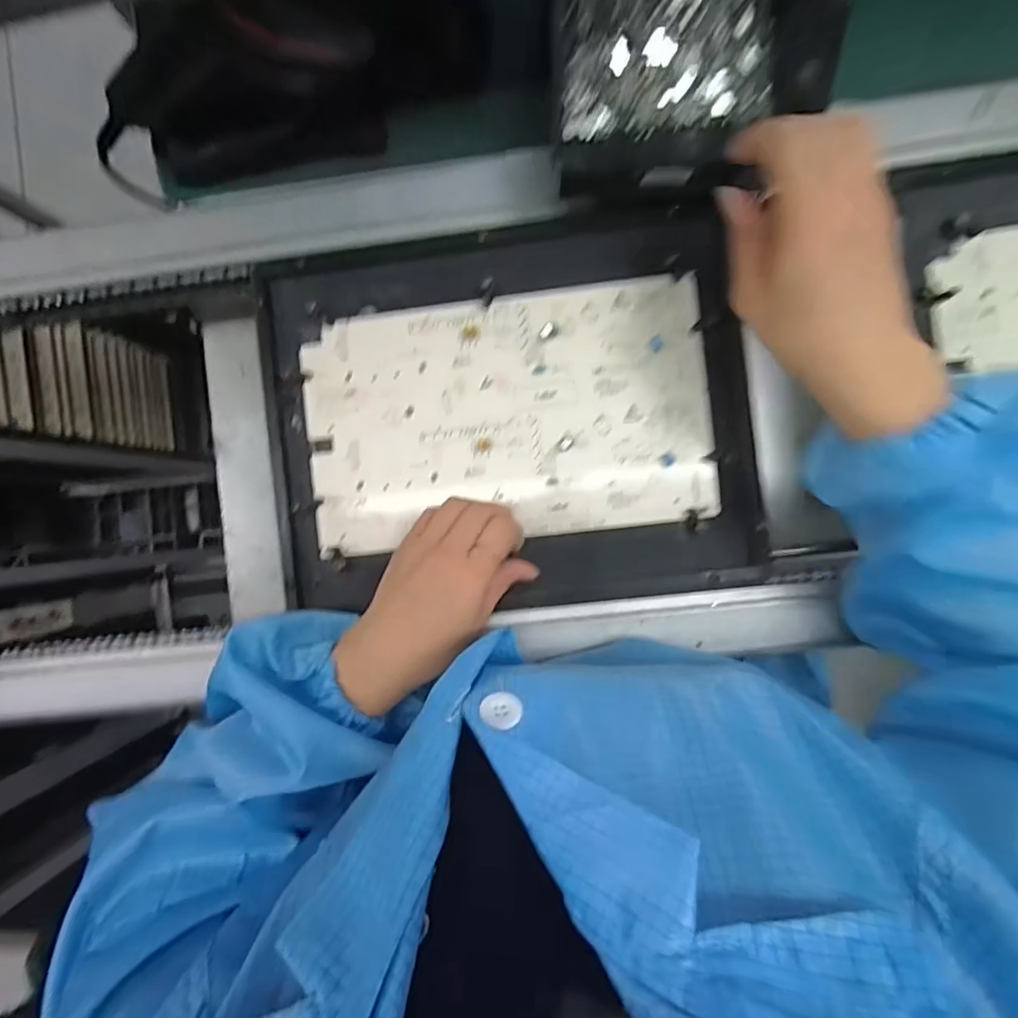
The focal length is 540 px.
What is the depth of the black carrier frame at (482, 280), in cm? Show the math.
Edges: (278, 447), (749, 396)
True size ≈ 34.6 cm
Apparent size = √((749 - 278)² + (447 - 396)²) = 474 px
Depth = focal length × true size / apparent size = 540 × 34.6 / 474 = 39.4 cm
